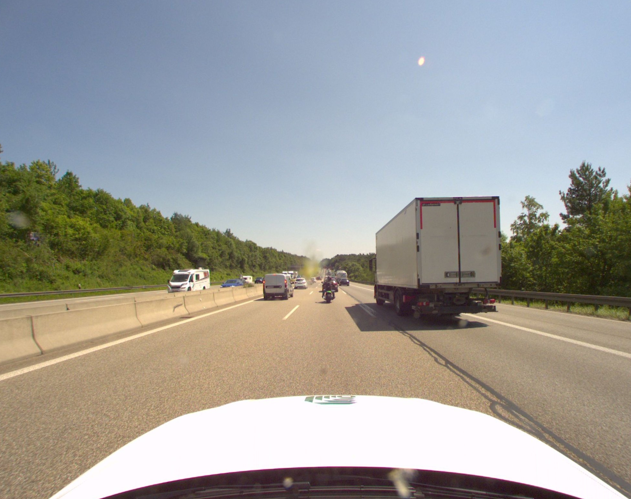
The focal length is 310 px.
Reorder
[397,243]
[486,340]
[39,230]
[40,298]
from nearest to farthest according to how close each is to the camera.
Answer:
[486,340] < [397,243] < [40,298] < [39,230]

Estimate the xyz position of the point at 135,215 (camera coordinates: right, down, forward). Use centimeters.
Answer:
(-3994, -720, 7205)

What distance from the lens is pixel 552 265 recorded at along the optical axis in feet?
81.6

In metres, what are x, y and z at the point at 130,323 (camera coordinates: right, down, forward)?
(-5.67, 2.29, 9.65)

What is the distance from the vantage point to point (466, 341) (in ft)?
23.0

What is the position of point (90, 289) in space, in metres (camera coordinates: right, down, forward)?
(-27.24, 4.97, 38.76)

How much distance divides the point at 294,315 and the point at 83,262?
46098 mm

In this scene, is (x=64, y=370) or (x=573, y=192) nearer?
(x=64, y=370)

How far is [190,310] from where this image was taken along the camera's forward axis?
13.9 metres

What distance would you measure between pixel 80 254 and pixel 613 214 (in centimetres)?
5782

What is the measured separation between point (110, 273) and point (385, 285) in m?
48.4

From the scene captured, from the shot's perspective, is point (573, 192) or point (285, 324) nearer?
point (285, 324)

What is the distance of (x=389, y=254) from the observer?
13.5 metres

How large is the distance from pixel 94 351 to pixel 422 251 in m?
8.56

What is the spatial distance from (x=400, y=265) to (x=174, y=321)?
346 inches

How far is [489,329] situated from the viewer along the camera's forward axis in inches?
340

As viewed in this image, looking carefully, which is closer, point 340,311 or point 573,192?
point 340,311

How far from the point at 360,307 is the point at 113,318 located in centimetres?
1051

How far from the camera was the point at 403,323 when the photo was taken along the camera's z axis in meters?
10.2

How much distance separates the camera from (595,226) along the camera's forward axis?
18610 millimetres

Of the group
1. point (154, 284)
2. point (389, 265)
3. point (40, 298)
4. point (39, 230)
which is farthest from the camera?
point (154, 284)

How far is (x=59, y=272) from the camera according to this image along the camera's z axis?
40.3 metres

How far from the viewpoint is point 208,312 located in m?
14.8
